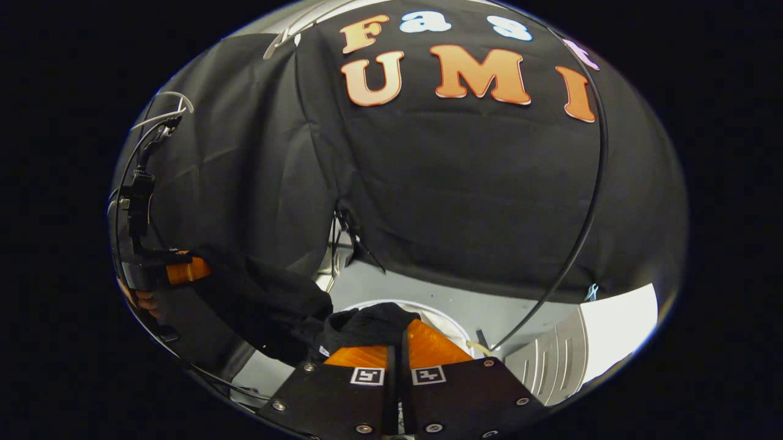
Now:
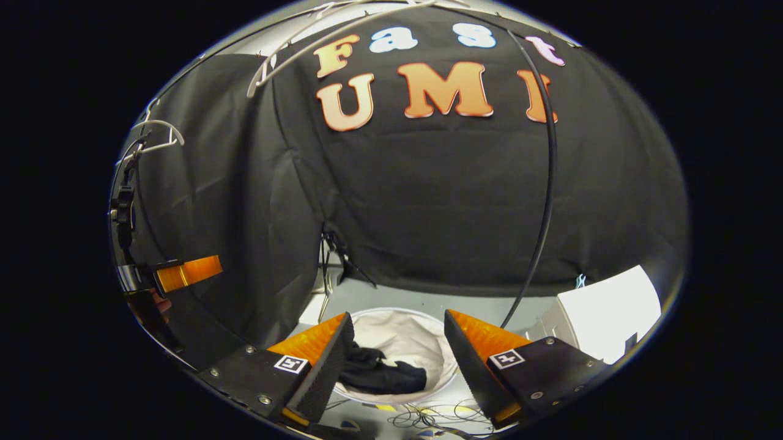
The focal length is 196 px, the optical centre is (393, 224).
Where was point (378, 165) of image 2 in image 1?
[402, 144]
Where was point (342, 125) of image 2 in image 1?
[367, 100]
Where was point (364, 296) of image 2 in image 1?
[372, 282]
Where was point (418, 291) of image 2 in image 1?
[428, 282]
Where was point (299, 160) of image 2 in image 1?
[317, 134]
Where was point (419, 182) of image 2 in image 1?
[445, 165]
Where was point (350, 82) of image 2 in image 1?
[377, 58]
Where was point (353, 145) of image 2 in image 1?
[377, 121]
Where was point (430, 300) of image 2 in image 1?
[440, 293]
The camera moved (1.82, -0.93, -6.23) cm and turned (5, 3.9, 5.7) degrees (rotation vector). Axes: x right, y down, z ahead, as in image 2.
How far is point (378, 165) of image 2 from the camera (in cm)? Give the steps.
In image 1: (402, 144)
Lens distortion: too large to triangulate
Depth ≈ 84.4 cm
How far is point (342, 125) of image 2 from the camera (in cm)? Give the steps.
In image 1: (367, 100)
Lens distortion: too large to triangulate
Depth ≈ 80.2 cm
